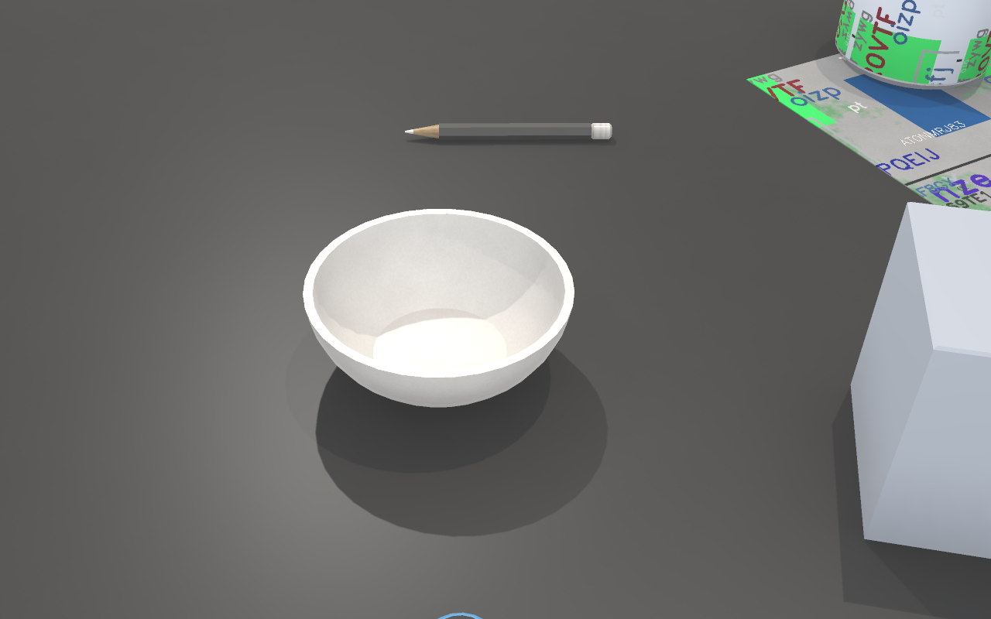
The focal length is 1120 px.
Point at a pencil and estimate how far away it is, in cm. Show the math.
Pixel: (516, 131)
Edge pixels: (405, 131), (612, 131)
Size in the image = 612 - 405 = 207 px
True size ~ 9.0 cm
Depth = focal length * true size / size in the image = 1120 * 9.0 / 207 = 48.7 cm
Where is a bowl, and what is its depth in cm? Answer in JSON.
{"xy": [438, 305], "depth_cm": 39.5}
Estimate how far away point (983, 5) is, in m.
0.507
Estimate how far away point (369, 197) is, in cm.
45.5
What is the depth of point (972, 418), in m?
0.289
